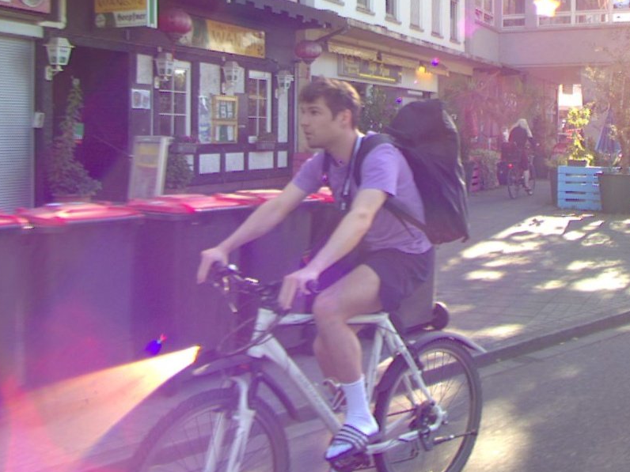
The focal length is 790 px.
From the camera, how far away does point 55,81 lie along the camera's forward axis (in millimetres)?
12850

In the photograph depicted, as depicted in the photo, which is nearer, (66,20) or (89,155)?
(66,20)

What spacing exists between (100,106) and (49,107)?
0.84 metres

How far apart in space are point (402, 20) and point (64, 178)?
14.4m

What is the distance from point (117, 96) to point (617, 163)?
9422 millimetres

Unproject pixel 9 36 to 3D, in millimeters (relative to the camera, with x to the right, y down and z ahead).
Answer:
(-4262, -2693, 10961)

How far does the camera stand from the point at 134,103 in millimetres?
13047

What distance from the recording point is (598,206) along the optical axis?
14.5 metres

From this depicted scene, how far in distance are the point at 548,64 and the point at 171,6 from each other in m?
24.1

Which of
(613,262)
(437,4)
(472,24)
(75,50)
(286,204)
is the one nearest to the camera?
(286,204)

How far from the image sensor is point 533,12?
104 ft

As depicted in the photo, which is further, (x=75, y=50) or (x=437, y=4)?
(x=437, y=4)

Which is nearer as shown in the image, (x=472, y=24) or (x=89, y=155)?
(x=89, y=155)

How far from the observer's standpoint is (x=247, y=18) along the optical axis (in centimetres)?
1587

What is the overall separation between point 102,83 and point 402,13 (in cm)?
1237

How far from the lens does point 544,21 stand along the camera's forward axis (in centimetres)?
3173

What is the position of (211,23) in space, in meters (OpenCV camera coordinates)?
(-1.97, -3.91, 14.73)

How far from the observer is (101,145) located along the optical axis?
13333mm

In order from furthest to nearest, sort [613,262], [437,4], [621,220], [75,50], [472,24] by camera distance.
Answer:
1. [472,24]
2. [437,4]
3. [75,50]
4. [621,220]
5. [613,262]

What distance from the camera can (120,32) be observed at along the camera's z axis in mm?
12664

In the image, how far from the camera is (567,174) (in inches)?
586

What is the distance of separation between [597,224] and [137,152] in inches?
309

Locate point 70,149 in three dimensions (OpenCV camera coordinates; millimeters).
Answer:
(-3429, -1186, 11198)
